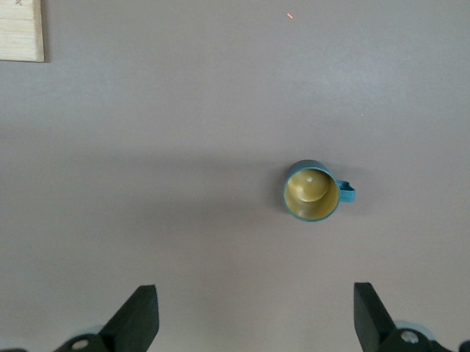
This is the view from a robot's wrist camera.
Of the cup and the handle, the one the claw is nearest to is the handle.
